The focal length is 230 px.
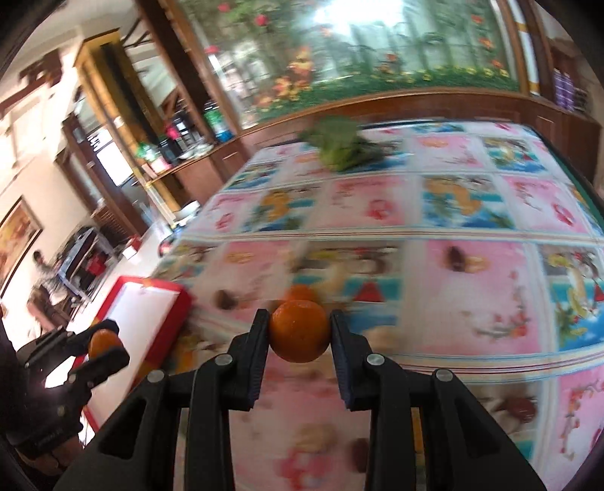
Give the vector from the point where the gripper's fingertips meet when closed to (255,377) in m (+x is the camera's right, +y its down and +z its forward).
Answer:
(-0.017, 0.008, -0.053)

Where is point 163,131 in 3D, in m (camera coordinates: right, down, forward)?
(-1.271, -1.159, 1.676)

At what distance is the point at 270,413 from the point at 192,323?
0.164 metres

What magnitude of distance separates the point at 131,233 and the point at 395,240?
3.947 m

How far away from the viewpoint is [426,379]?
6.9 centimetres

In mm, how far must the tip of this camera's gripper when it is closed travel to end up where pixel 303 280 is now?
127

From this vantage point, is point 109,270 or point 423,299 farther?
point 109,270

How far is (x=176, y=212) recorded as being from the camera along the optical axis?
1990mm

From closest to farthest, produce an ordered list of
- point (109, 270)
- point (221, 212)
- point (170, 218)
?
1. point (221, 212)
2. point (170, 218)
3. point (109, 270)

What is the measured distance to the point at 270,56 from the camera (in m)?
0.931

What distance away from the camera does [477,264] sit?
0.592ft

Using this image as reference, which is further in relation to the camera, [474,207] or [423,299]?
[474,207]

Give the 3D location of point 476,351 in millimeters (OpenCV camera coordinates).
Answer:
(140, 76, 132)

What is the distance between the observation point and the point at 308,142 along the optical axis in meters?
0.396

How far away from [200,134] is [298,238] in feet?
5.333

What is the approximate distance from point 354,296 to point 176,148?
1.777 metres

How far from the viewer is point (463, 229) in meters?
0.215

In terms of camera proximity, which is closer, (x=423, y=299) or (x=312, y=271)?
(x=423, y=299)

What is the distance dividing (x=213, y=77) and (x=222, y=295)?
4.863ft

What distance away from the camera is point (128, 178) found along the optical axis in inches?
137.02

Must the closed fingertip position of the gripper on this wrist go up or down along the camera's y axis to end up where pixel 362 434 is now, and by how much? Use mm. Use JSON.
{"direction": "down", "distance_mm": 93}

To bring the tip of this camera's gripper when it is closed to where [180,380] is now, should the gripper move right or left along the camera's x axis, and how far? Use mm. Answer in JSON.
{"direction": "left", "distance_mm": 45}

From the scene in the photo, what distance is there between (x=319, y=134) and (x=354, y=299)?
0.983 feet

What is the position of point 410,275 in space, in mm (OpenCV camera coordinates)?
(107, 19, 207)

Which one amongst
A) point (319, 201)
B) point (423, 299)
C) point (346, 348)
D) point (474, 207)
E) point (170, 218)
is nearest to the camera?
point (346, 348)

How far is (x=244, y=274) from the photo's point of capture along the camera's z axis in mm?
299

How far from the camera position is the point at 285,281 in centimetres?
26.4
